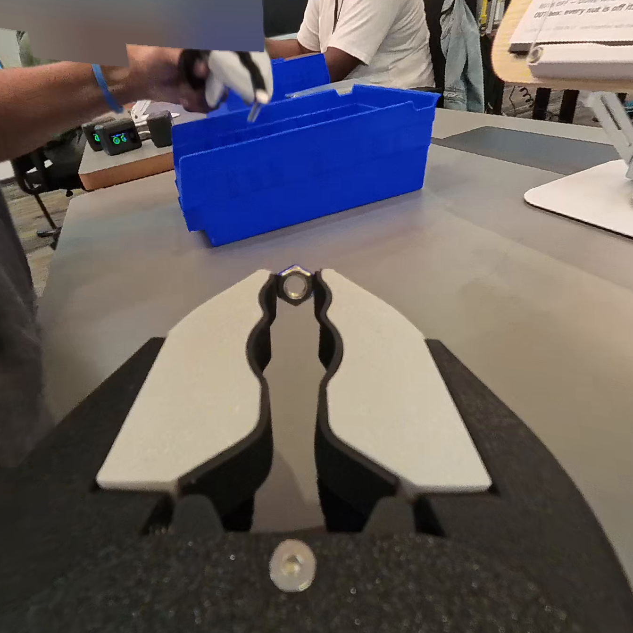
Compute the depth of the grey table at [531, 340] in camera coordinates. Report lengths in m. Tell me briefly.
The grey table at [531, 340] lies at roughly 0.247 m from the camera.
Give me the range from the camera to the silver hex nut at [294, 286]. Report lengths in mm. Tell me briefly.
Looking through the camera, the silver hex nut at [294, 286] is about 140 mm away.
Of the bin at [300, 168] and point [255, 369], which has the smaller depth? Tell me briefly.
Weighing the bin at [300, 168] against point [255, 369] for camera distance, the nearer is point [255, 369].
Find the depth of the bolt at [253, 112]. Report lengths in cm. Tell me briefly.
The estimated depth of the bolt at [253, 112] from the camera is 38.2 cm.
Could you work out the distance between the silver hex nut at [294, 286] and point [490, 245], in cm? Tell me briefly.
The real-world distance between the silver hex nut at [294, 286] and point [490, 245] is approximately 26.6 cm.
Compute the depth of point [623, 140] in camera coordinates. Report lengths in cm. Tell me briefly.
From the lens, point [623, 140] is about 37.0 cm away.
